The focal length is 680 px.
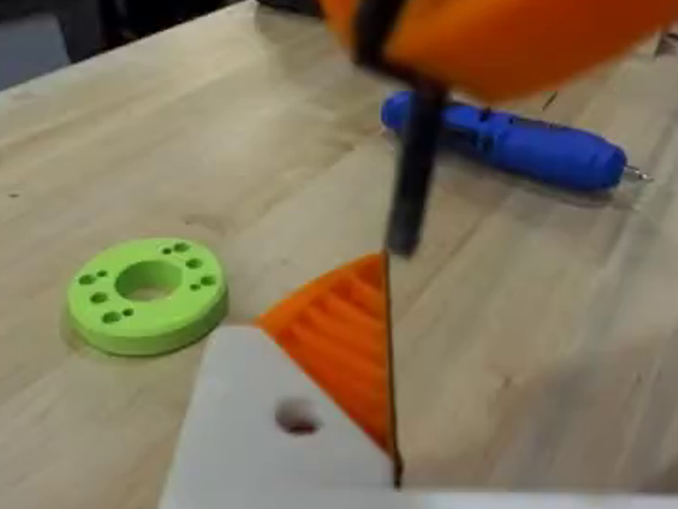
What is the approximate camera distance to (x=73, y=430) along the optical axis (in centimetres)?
34.7

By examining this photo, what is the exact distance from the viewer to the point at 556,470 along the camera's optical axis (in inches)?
12.92

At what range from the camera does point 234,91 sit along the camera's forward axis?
0.659 metres

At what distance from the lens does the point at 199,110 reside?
62.5cm

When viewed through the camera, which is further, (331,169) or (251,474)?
(331,169)

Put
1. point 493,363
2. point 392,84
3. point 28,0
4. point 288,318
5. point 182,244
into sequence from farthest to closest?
point 28,0 > point 392,84 > point 182,244 > point 493,363 > point 288,318

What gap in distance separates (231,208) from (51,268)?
12.6 centimetres

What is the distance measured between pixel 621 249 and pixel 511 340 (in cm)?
13.5

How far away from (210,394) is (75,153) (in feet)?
1.510

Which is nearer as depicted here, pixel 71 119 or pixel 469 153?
pixel 469 153

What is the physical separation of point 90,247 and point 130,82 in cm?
26.2

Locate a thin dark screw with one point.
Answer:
(411,156)

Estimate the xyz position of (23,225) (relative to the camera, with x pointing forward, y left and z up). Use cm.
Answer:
(48.2, 21.6, 2.0)

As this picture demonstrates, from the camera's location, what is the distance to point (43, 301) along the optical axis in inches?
16.56

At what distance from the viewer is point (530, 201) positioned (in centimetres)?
52.1

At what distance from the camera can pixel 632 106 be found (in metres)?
0.662

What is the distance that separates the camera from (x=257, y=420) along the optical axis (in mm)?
147

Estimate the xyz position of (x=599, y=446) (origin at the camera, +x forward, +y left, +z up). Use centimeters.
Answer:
(33.9, -13.4, -9.9)
